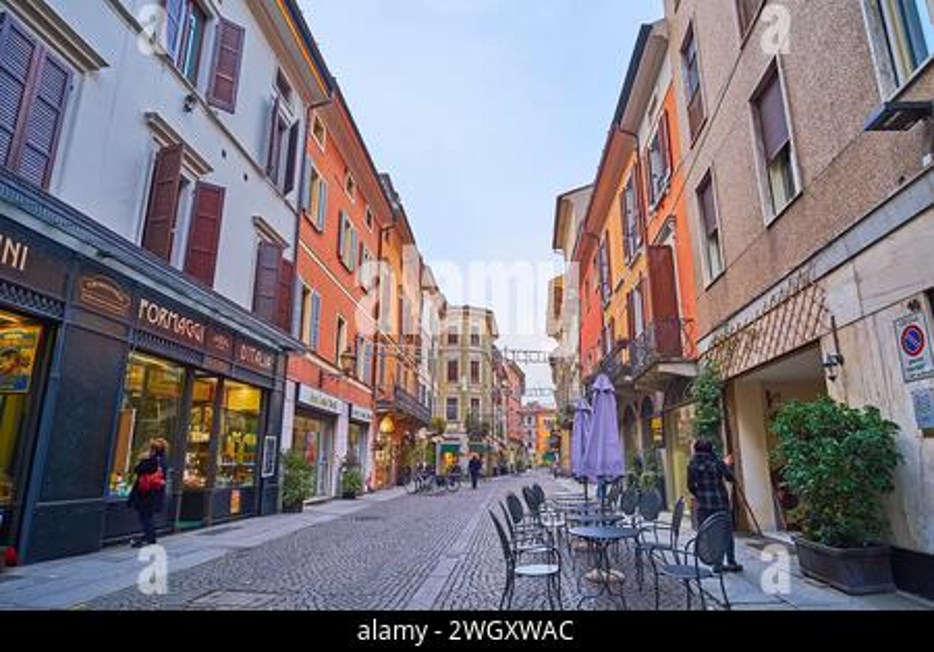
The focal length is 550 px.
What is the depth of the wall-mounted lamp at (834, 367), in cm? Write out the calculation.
Edge pixels: (833, 353), (833, 382)
Real size ≈ 34.9 cm
Size in pixels = 382 - 353 = 29 px
Distance from the camera = focal length × real size / size in pixels = 550 × 34.9 / 29 = 661.9 cm
